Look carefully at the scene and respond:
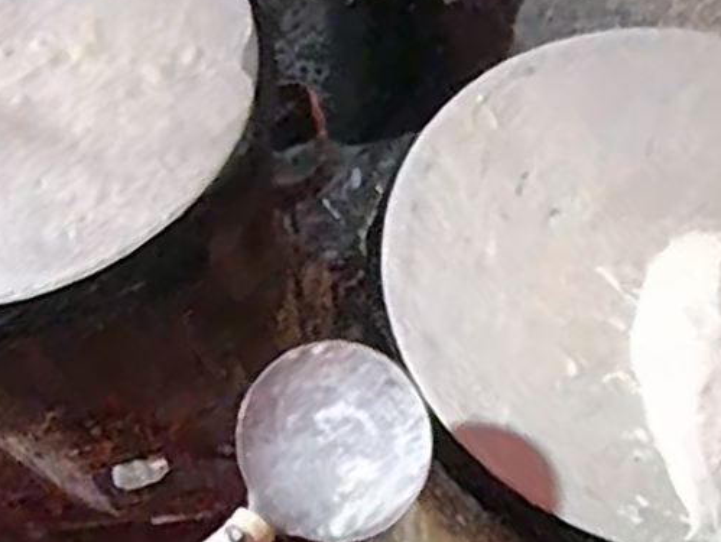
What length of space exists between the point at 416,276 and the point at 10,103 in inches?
11.89

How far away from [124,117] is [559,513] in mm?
380

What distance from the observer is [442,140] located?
2.252 ft

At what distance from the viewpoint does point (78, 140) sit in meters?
0.66

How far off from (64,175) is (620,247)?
360mm

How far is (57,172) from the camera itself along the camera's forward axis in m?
0.65

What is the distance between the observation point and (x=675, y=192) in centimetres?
65.0

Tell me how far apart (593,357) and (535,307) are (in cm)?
4.7

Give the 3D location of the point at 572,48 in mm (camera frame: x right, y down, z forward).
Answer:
(150, -157, 720)

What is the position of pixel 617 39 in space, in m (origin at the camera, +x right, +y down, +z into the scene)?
(0.181, -0.163, 0.719)

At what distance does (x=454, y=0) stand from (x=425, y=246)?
985 millimetres

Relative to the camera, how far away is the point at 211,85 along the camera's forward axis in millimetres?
692

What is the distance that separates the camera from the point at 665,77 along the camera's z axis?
2.319ft

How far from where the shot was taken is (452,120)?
27.31 inches

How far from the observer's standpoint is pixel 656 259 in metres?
0.62

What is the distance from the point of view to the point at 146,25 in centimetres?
71.8

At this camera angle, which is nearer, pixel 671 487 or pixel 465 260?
pixel 671 487

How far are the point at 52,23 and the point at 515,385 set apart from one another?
41.3 centimetres

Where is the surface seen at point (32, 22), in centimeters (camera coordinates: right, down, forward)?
(-23.6, -17.8, 71.5)
